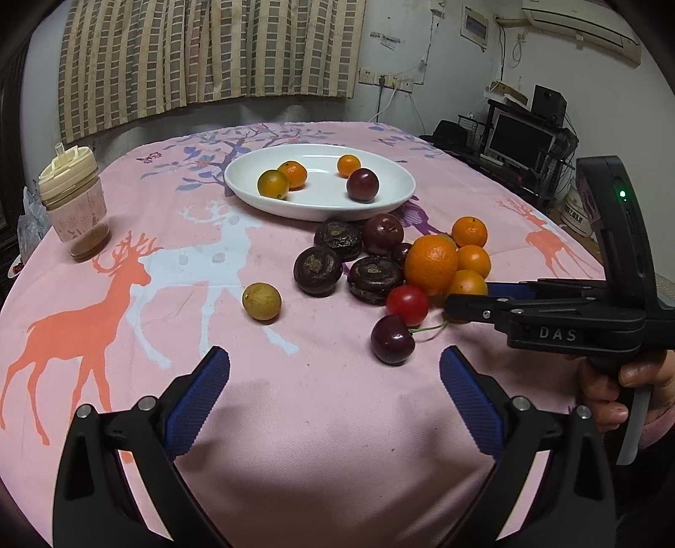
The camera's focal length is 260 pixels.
| the dark cherry at (392, 343) width, estimated | 25 millimetres. |
